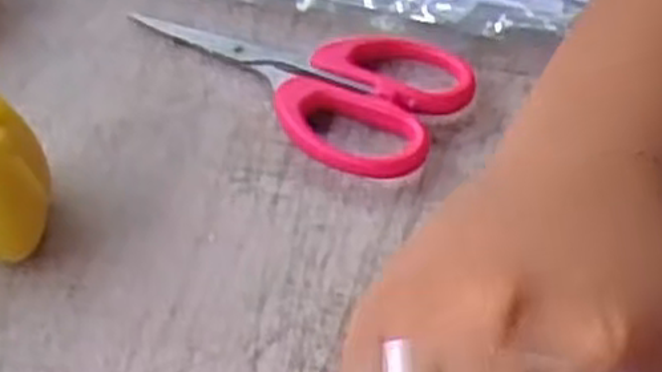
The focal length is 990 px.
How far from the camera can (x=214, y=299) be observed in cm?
26.6

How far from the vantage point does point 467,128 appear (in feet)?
1.03

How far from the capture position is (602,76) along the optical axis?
0.25m

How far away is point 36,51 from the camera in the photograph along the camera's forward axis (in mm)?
338

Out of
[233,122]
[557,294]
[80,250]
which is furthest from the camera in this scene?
[233,122]

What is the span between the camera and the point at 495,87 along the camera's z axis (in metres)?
0.33

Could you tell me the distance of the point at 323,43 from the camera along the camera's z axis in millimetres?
332

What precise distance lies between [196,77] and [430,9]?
0.265 ft

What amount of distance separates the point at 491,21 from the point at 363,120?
0.06 m

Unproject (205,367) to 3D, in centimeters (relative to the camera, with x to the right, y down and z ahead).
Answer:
(-3.0, 4.4, 25.2)

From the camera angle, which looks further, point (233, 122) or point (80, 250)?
point (233, 122)

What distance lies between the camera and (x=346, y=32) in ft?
1.09

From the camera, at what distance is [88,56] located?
33.5 centimetres

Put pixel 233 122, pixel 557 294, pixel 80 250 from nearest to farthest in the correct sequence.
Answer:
pixel 557 294, pixel 80 250, pixel 233 122

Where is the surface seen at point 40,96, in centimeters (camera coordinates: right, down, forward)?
(-8.6, -2.7, 32.2)

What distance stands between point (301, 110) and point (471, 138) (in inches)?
2.07

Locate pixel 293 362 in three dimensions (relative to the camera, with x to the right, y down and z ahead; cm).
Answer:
(-0.9, 4.4, 25.3)

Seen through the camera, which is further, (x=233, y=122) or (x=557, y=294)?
(x=233, y=122)

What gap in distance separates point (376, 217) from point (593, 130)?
0.240 feet

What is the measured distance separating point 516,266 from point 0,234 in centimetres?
13.5

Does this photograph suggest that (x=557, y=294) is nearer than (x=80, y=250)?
Yes

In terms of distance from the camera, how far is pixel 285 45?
0.34 metres

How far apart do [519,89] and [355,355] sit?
0.469 ft
